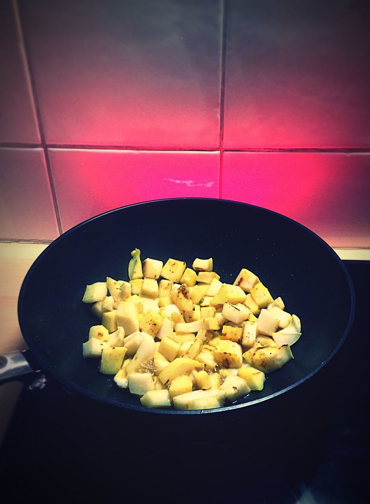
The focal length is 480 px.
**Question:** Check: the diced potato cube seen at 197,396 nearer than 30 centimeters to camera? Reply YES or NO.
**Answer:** NO

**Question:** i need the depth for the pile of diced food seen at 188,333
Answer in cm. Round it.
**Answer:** 43 centimeters

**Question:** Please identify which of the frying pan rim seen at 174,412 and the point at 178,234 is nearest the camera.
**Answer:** The frying pan rim seen at 174,412

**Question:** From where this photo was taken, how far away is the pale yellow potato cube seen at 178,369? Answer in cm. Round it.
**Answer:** 38 centimeters

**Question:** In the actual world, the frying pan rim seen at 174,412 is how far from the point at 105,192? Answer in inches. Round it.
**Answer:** 10 inches

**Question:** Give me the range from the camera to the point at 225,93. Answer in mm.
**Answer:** 425 millimeters

